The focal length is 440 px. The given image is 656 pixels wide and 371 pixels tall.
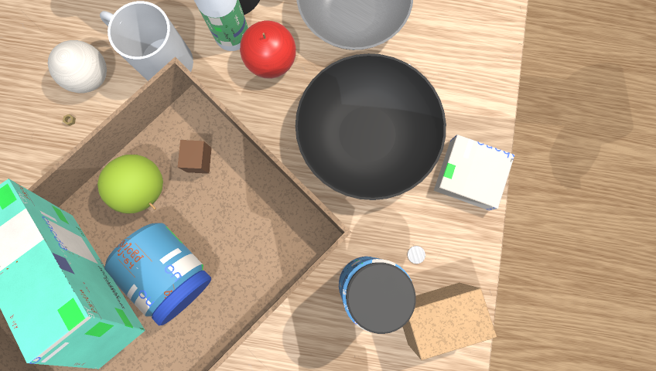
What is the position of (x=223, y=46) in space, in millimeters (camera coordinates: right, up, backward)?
(-143, 191, -599)

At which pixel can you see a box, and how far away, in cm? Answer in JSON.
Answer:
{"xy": [57, 287], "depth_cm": 38.7}

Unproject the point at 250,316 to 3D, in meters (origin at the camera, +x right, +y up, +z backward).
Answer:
(-0.099, -0.167, -0.556)

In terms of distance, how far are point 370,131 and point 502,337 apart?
927 millimetres

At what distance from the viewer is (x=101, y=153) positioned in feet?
1.82

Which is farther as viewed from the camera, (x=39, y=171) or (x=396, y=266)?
(x=39, y=171)

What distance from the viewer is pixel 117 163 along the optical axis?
0.51 meters

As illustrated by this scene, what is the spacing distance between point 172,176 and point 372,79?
29.7 cm

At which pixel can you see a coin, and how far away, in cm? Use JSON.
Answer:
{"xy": [416, 254], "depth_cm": 57.0}

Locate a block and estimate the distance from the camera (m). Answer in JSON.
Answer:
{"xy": [194, 156], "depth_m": 0.546}

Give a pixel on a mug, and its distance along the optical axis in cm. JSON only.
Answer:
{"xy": [145, 37], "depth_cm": 58.6}

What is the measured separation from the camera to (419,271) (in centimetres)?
56.9

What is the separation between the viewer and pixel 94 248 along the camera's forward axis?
56.6 cm

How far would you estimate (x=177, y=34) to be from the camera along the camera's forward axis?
0.55m

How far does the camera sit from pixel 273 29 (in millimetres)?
544

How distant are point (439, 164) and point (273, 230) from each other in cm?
24.0

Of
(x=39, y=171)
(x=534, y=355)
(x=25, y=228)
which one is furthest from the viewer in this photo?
(x=534, y=355)

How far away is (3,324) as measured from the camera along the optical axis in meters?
0.55

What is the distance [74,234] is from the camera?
1.616 feet

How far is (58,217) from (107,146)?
4.35 inches

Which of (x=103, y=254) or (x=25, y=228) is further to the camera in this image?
(x=103, y=254)
